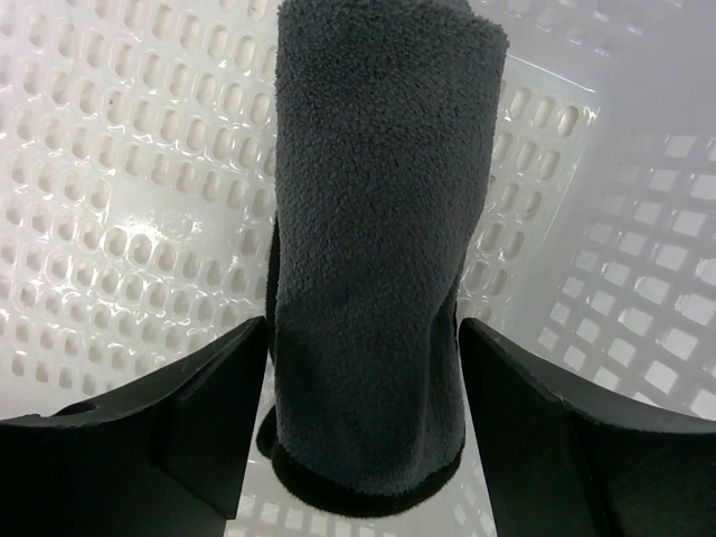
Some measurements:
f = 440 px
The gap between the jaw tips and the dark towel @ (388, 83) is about 7.8 cm.
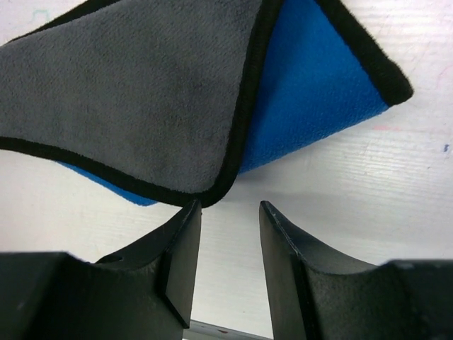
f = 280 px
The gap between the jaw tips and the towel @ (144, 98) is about 7.8 cm.
